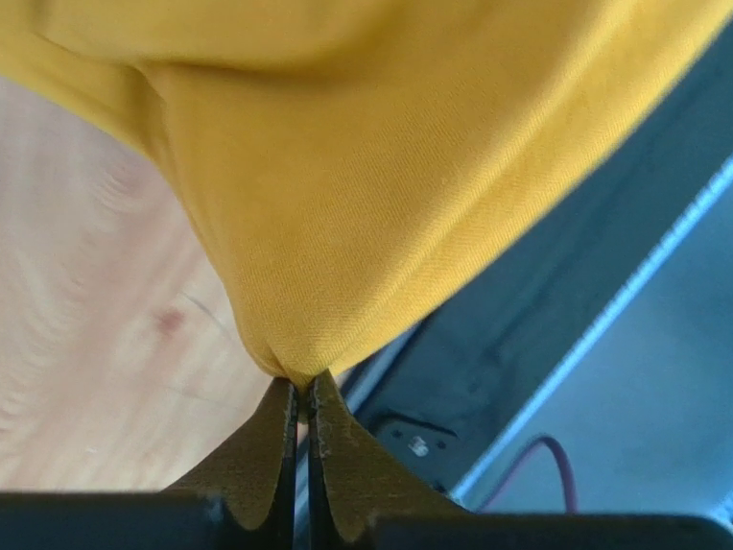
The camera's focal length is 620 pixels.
Camera distance of the spot at pixel (68, 127) in cm? A rough figure will do.
roughly 25 centimeters

Camera distance of the spot at pixel (650, 243) in cm? A rough figure will do.
roughly 41 centimeters

Camera distance of the spot at pixel (215, 465) in cm? A rough figure will do.
roughly 8 centimeters

Camera distance of the spot at pixel (2, 293) in cm? A rough figure will do.
roughly 27 centimeters

Camera distance of the spot at pixel (124, 424) in cm? A rough figure will do.
roughly 33 centimeters

Camera distance of the spot at pixel (666, 505) in cm? A rough figure will do.
roughly 61 centimeters

how about the spot at pixel (683, 128), is it farther than 20 centimeters from the camera
yes

